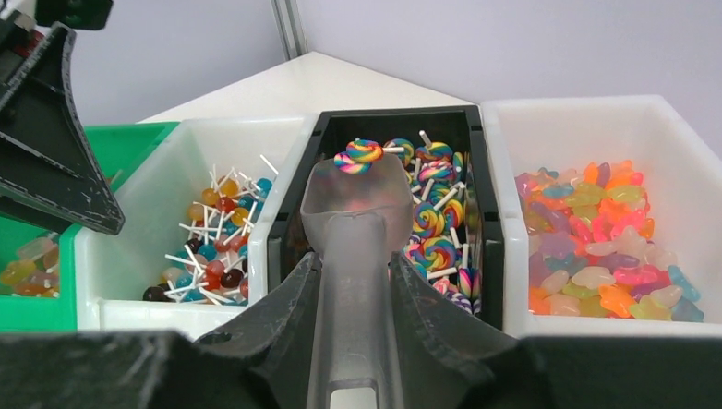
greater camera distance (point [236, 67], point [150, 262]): point [236, 67]
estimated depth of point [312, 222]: 7 inches
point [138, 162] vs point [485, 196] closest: point [485, 196]
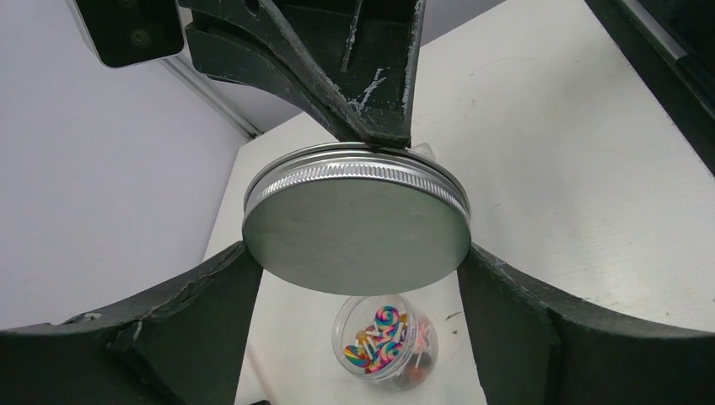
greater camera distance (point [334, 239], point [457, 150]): point [457, 150]
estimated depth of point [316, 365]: 16 inches
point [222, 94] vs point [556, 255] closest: point [556, 255]
